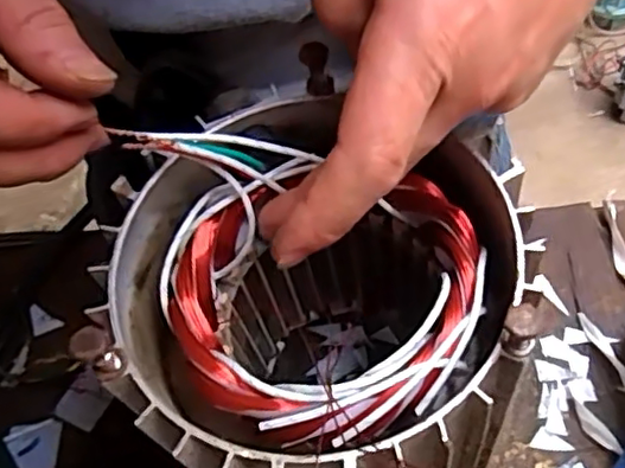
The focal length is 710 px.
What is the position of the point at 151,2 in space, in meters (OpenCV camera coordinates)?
(-0.070, -0.103, 0.325)

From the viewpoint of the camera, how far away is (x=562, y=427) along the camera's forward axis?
1.165 ft

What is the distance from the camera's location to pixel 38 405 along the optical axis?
41.2 cm

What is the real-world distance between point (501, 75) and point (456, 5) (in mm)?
28

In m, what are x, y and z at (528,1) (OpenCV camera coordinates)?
(0.062, -0.067, 0.195)

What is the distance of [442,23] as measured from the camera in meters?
0.19

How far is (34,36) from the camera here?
0.723 ft

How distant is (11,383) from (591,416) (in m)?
0.32

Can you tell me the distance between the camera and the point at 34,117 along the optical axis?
223mm

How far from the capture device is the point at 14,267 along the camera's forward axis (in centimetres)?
45.8

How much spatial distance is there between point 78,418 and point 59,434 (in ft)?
0.04

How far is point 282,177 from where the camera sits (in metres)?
0.26

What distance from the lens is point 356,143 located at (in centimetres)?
19.7

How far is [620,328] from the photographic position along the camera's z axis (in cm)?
37.6

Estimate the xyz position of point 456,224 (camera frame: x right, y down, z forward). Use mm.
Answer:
(51, -3, 246)
